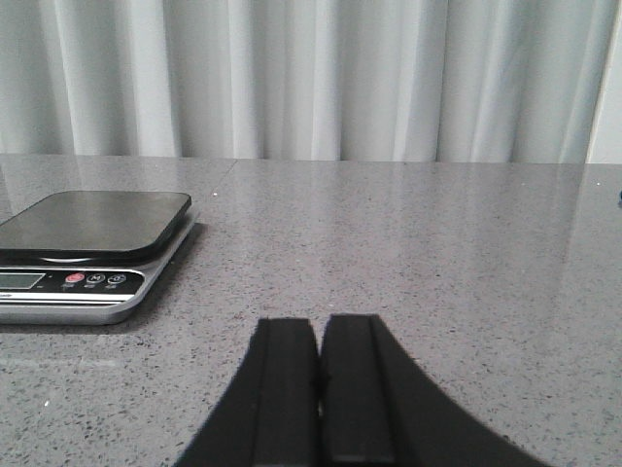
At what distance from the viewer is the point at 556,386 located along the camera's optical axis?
0.882ft

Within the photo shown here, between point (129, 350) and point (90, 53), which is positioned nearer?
point (129, 350)

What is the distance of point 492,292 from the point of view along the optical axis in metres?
0.37

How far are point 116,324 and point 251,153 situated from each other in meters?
0.51

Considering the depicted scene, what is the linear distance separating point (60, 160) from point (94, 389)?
0.60 meters

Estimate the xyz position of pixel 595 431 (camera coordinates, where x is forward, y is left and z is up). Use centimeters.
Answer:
(23.7, -14.1, -10.3)

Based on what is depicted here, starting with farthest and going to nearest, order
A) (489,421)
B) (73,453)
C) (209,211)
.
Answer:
(209,211)
(489,421)
(73,453)

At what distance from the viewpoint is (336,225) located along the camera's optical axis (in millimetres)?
503

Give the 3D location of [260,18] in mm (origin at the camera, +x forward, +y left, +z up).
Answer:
(730, 71, 308)

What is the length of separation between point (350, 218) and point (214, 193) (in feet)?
0.62

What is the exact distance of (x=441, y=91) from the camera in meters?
0.76

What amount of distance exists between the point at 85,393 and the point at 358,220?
0.33m

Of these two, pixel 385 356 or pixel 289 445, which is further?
pixel 385 356

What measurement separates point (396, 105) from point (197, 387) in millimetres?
606

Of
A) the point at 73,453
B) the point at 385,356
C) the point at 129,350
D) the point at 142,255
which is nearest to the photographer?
the point at 385,356

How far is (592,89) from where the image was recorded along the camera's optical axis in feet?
2.42

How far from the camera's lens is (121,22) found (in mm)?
745

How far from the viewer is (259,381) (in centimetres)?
9.1

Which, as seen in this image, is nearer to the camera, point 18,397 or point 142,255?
point 18,397

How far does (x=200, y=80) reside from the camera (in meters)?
0.77

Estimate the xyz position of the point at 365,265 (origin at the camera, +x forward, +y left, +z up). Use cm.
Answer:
(41.2, -5.0, -3.7)

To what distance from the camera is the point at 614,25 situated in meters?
0.70

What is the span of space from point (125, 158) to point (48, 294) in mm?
505
